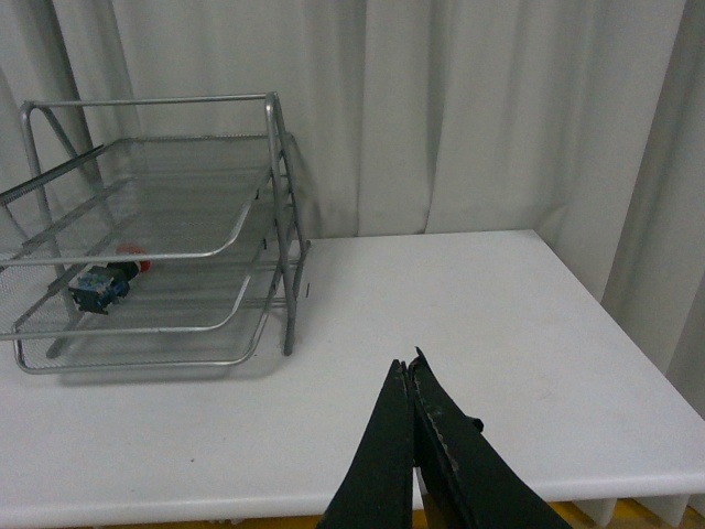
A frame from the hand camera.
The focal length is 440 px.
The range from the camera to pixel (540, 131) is 66.0 centimetres.
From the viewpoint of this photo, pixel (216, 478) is 37.1 centimetres away.
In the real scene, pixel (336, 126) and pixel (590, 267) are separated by 45.9 centimetres, point to point.
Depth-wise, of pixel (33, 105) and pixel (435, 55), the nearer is pixel (33, 105).
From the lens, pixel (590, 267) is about 69.9 centimetres away.
